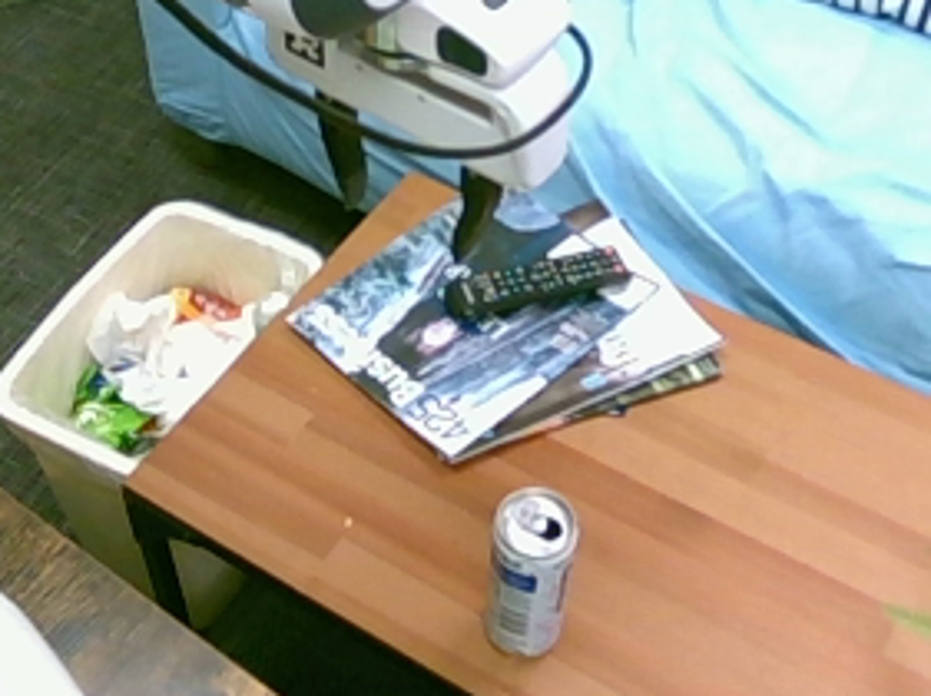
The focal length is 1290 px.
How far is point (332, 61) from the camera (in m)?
0.767
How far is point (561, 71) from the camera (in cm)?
69.6
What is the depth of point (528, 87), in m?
0.680
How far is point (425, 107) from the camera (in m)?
0.738
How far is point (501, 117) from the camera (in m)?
0.701
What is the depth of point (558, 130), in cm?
71.1
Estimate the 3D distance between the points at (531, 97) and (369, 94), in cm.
12.0
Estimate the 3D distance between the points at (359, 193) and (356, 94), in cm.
10.1
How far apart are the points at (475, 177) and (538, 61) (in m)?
0.095
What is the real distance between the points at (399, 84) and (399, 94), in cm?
0.7
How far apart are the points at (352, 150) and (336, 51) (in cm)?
8.4
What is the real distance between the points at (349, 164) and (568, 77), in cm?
18.2
